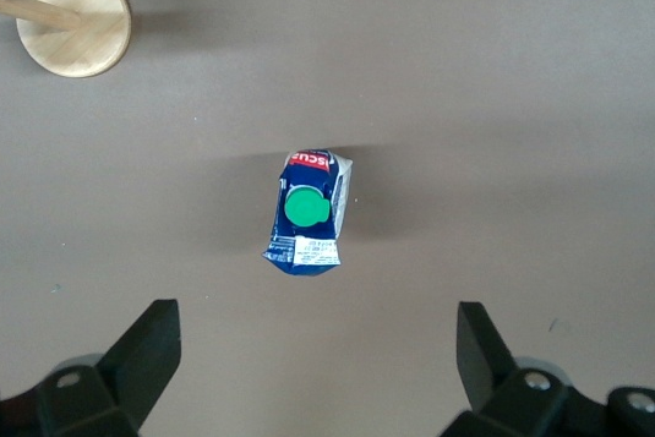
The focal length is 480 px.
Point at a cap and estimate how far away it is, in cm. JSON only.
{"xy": [307, 207], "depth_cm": 38.5}
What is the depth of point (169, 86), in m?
0.557
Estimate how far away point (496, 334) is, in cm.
12.8
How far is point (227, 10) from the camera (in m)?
0.547
